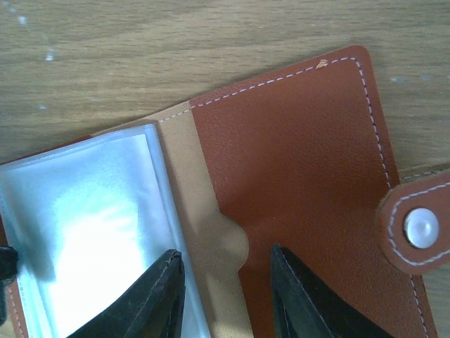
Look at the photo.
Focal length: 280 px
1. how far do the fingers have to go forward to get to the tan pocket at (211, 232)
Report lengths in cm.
1.1 cm
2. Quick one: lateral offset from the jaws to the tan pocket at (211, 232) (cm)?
0.6 cm left
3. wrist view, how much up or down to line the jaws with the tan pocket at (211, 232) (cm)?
0.5 cm up
